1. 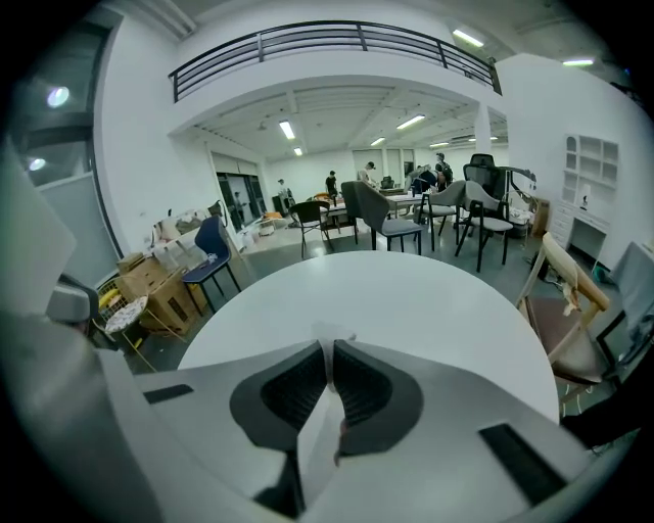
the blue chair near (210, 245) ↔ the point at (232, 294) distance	0.6 metres
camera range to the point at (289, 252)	2.4 metres
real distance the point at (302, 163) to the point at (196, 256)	5.3 metres
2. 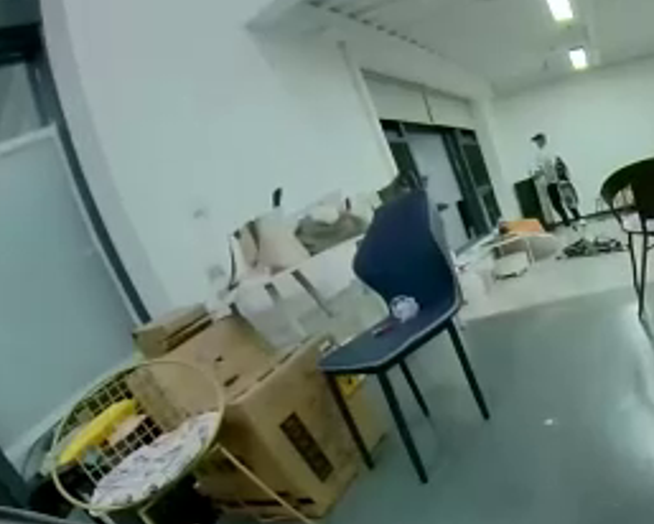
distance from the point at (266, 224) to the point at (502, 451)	1.4 metres
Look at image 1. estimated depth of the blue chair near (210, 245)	1.3 metres
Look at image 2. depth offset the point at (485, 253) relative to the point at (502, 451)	3.9 metres
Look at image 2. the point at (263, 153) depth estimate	2.8 metres
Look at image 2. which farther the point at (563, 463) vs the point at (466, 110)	the point at (466, 110)
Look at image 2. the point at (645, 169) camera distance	1.3 metres
